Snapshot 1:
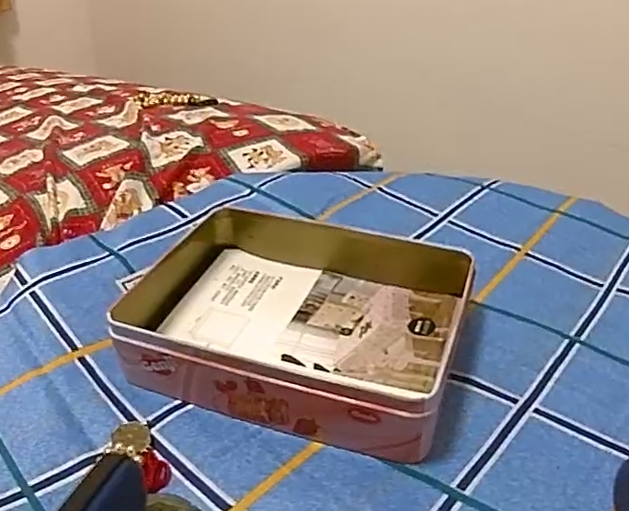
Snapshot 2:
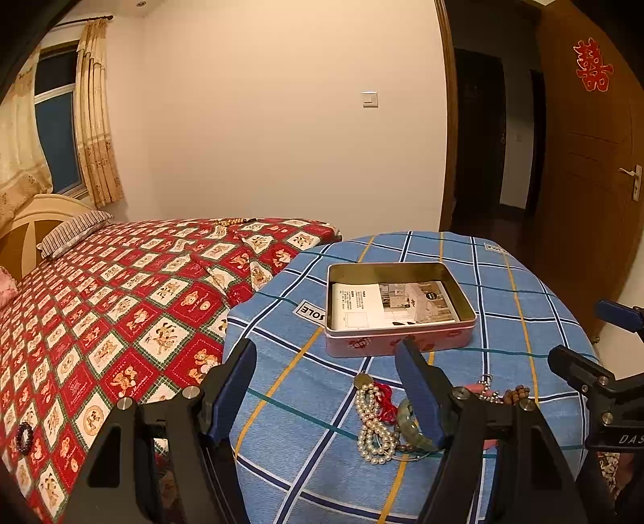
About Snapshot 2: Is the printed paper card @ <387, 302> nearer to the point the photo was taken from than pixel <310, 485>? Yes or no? no
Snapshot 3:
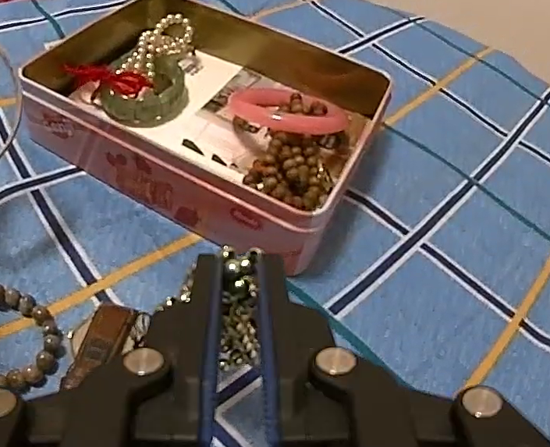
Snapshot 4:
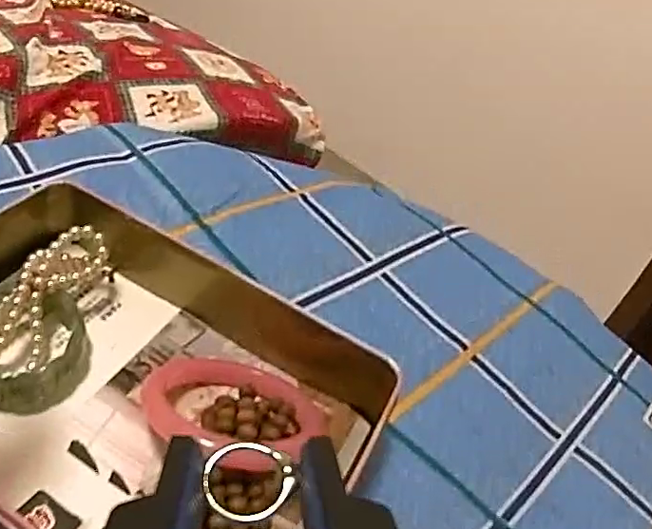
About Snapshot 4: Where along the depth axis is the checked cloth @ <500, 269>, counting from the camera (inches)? approx. 15.8 inches
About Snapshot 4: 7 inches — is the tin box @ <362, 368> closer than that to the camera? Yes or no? no
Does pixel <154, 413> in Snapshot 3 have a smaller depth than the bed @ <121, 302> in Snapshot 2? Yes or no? yes
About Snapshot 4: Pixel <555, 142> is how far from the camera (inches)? approx. 48.2 inches
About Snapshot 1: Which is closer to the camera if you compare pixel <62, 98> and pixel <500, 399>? pixel <500, 399>
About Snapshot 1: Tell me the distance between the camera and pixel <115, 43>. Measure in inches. approx. 88.6 inches
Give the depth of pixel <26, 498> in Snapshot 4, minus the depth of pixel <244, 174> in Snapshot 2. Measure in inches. -54.8 inches
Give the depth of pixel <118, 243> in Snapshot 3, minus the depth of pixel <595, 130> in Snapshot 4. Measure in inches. -36.2 inches
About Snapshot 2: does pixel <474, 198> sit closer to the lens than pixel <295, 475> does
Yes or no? no
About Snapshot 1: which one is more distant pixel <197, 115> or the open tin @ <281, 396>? pixel <197, 115>
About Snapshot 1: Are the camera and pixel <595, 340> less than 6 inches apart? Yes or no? no
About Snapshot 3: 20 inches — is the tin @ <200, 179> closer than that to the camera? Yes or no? yes
